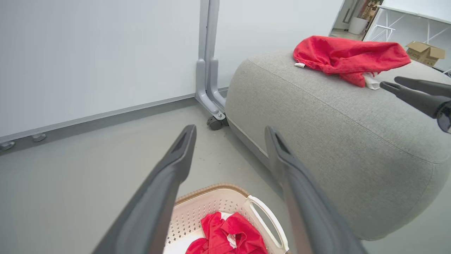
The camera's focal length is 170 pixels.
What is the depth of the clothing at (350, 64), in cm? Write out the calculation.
Physical size ~ 10.0 cm
Edges: (349, 82), (353, 40)
Apparent size = sqrt((353 - 349)**2 + (82 - 40)**2) = 42 px
Distance = focal length * physical size / apparent size = 170 * 10.0 / 42 = 40.5 cm
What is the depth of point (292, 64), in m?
0.47
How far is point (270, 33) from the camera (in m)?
0.86
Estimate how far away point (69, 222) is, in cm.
39.8
